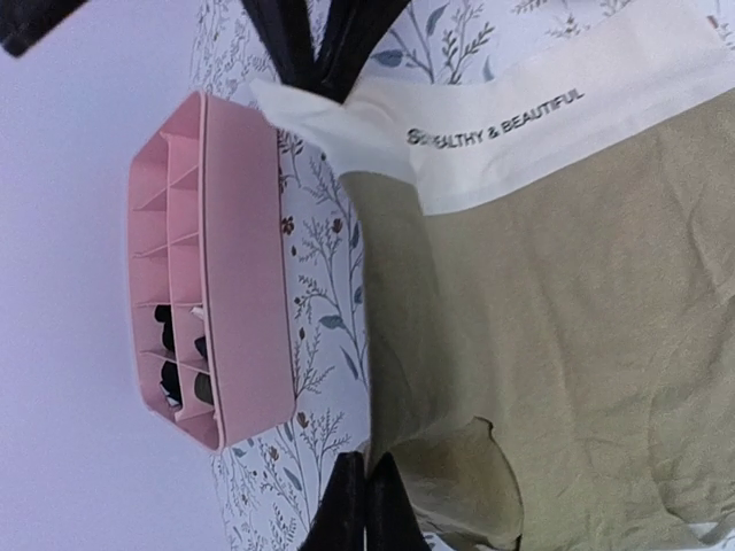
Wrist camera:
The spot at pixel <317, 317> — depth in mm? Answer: Roughly 310 mm
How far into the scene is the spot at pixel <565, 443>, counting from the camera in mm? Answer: Roughly 169 mm
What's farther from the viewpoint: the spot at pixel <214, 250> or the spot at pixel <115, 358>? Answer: The spot at pixel <115, 358>
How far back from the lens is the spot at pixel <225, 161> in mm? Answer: Roughly 287 mm
